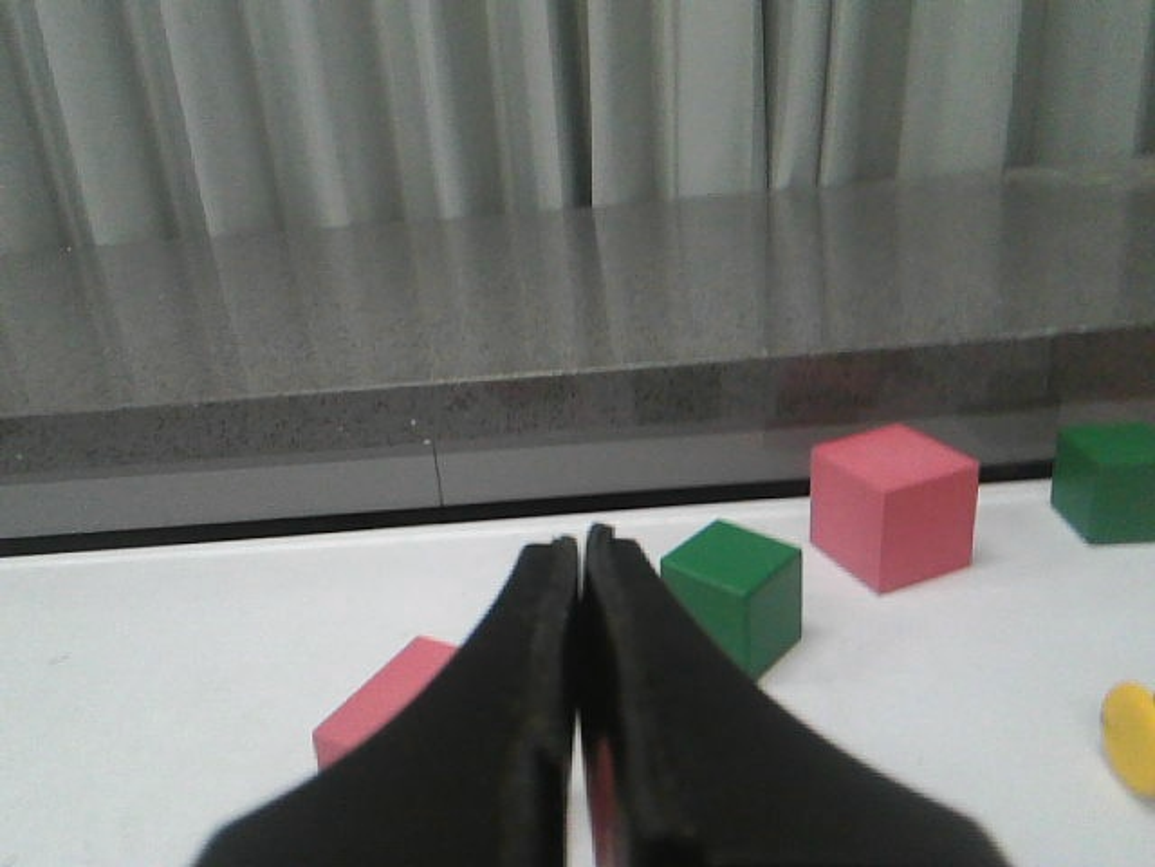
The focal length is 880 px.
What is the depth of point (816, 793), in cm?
6.4
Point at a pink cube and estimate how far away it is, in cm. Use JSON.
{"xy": [892, 492], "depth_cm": 43.9}
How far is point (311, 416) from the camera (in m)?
0.54
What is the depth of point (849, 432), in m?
0.55
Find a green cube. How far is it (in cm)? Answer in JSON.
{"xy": [735, 578], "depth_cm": 39.5}
